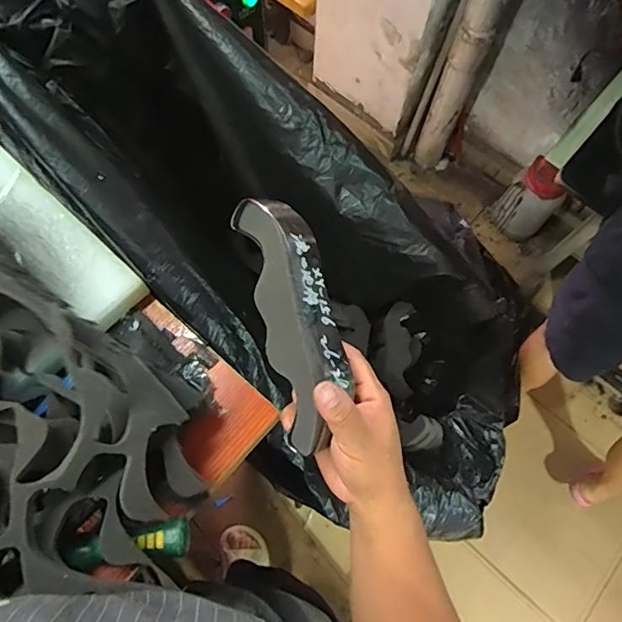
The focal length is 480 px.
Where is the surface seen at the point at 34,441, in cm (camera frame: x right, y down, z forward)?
(-22.7, 10.7, 39.0)

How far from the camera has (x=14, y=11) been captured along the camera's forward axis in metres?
0.466

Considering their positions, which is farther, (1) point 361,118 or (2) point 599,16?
(1) point 361,118

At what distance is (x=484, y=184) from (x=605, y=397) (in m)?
0.915

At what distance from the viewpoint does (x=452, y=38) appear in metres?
1.451

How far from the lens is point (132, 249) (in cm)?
50.7

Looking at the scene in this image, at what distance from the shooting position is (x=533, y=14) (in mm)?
1360

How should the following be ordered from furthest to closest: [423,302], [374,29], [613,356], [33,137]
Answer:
[374,29] → [423,302] → [613,356] → [33,137]

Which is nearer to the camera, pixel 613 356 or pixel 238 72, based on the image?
pixel 238 72

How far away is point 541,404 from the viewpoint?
1.524 m

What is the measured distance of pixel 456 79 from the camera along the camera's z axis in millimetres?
1499

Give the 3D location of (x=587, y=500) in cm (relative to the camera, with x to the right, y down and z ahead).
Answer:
(76.0, 51.9, 130.4)

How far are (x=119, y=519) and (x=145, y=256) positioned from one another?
0.260m

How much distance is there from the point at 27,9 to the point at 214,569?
122.3 cm

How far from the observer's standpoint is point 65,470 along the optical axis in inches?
15.29

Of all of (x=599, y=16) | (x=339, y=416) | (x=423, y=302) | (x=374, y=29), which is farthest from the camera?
(x=374, y=29)

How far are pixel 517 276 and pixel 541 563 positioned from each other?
92.3 cm

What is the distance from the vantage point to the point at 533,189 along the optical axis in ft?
5.176

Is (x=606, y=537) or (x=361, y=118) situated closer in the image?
(x=606, y=537)

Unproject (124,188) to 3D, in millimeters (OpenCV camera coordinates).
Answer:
(-199, -131, 508)

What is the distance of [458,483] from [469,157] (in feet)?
4.856

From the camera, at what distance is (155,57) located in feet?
1.935

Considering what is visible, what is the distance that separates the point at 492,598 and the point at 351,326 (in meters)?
0.939
